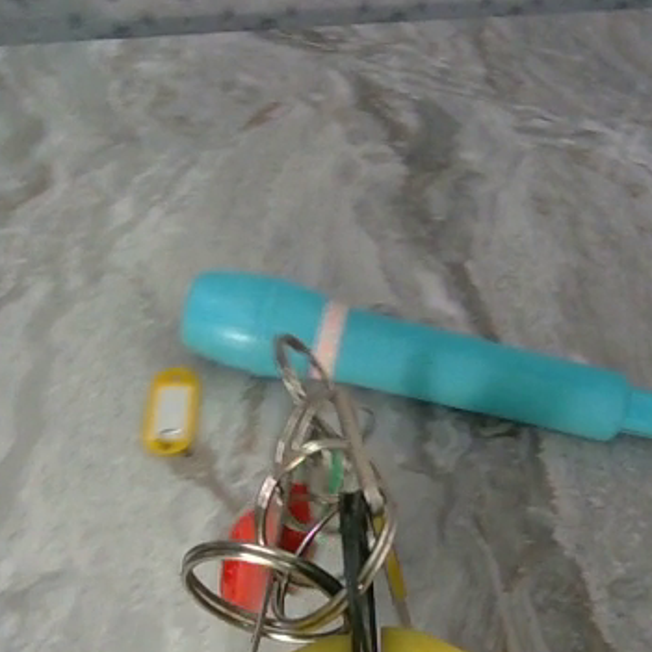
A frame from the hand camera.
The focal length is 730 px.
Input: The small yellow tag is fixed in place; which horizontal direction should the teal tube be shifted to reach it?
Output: Left.
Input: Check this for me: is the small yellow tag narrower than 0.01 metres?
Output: No.
